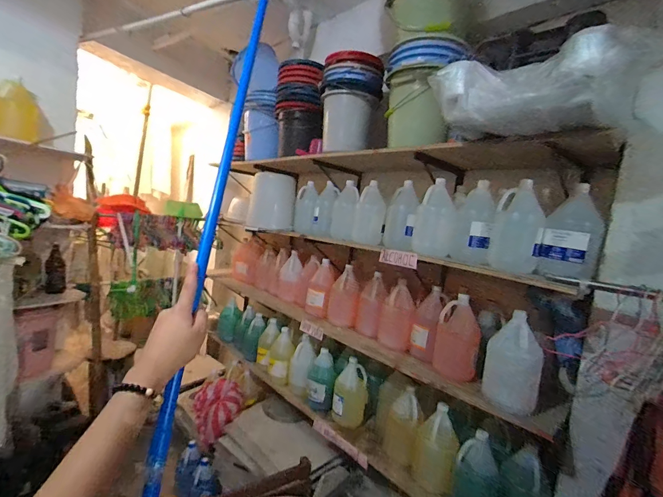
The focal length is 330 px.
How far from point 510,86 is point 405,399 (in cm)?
120.4

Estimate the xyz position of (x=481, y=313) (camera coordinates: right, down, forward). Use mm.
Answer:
(633, 275, 1398)

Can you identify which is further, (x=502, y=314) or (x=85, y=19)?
(x=85, y=19)

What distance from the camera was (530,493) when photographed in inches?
42.59

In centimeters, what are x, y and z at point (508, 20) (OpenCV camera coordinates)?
(71.4, -92.1, 134.3)

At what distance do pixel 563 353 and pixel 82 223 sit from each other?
7.201 ft

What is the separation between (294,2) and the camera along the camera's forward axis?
1936mm

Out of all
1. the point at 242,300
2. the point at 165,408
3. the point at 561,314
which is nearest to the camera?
the point at 165,408

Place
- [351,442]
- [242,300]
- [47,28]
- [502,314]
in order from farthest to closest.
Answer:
[242,300]
[47,28]
[351,442]
[502,314]

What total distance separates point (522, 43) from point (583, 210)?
0.534 metres

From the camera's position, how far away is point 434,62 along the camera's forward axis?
1253 millimetres

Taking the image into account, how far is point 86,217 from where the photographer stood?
5.989 ft

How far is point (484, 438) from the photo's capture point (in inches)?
45.96

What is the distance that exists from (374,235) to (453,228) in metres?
0.457

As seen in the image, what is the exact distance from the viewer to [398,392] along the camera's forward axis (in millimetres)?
1450

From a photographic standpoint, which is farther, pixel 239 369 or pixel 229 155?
pixel 239 369

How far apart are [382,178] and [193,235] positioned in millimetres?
1336

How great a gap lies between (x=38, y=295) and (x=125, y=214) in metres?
0.597

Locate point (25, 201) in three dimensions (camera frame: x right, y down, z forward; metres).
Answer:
(-1.138, -0.175, 1.236)

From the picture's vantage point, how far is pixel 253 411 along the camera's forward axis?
192.4cm

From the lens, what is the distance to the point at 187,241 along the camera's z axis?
7.317ft

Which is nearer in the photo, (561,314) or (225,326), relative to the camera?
(561,314)

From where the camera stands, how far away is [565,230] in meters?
1.038
